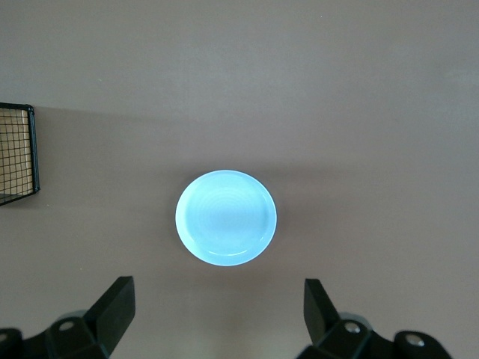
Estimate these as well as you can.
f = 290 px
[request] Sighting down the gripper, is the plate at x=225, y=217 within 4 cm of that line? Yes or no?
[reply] No.
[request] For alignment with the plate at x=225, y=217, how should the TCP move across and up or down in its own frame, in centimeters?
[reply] 1.5 cm to the left, 5.4 cm down.
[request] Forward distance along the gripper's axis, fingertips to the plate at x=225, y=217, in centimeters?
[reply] Approximately 38.3 cm.
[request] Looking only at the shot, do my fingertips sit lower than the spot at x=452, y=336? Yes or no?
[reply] No.
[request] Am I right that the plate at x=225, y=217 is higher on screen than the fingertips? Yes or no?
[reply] Yes.
